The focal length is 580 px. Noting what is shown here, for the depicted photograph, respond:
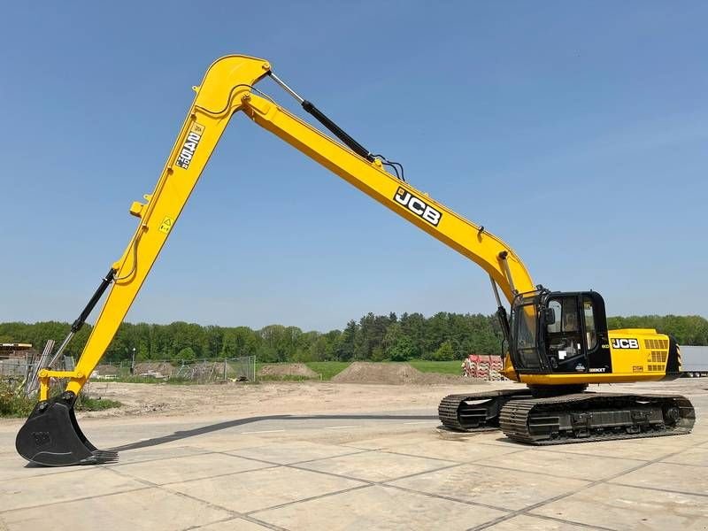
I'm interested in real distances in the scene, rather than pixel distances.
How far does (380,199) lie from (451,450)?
5.36 m

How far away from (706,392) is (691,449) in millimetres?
24348

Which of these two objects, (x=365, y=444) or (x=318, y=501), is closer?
(x=318, y=501)

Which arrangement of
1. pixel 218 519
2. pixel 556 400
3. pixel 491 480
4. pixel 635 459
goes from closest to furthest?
pixel 218 519 < pixel 491 480 < pixel 635 459 < pixel 556 400

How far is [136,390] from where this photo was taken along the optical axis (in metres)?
31.9

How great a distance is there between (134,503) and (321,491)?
2204 mm

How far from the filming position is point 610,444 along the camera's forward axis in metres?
11.1

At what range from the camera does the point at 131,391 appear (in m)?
31.1

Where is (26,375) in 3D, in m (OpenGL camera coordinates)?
(-12.87, -4.32, -22.91)

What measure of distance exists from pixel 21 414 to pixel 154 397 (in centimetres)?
919

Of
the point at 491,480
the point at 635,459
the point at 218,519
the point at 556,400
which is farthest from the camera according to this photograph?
the point at 556,400

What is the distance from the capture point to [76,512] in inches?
255

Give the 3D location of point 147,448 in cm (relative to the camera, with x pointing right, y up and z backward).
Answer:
(-410, -362, -1157)

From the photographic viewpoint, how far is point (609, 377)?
1191 centimetres

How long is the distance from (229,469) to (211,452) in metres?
1.94

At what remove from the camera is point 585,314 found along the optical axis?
1183 centimetres

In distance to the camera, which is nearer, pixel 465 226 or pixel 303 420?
pixel 465 226

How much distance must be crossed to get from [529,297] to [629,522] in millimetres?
6726

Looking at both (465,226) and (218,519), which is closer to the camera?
(218,519)

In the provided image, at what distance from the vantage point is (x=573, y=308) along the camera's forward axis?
38.9ft

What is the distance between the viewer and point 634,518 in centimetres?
600

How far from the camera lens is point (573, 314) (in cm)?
1185

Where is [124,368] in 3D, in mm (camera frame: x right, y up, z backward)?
(-24362, -10937, -61906)
